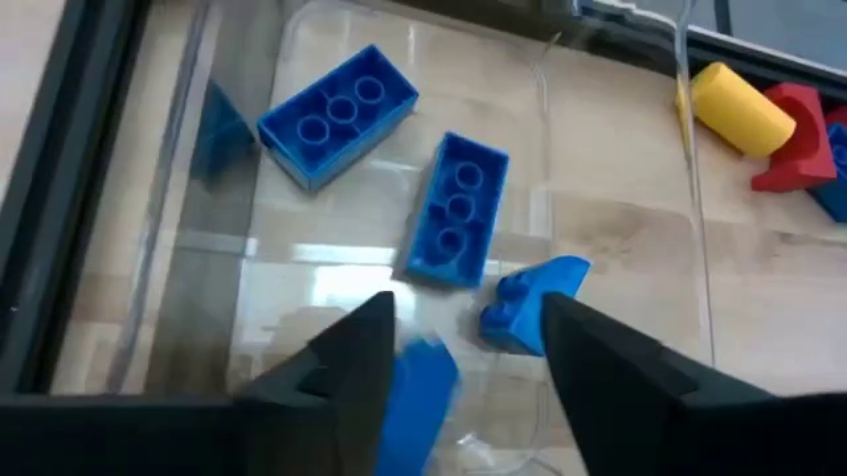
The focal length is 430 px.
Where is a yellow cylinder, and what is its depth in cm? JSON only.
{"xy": [733, 107], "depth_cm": 25.3}
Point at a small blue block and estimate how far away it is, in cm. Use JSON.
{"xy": [510, 319], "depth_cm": 17.6}
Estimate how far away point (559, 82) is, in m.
0.25
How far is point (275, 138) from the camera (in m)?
0.17
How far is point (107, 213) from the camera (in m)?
0.17
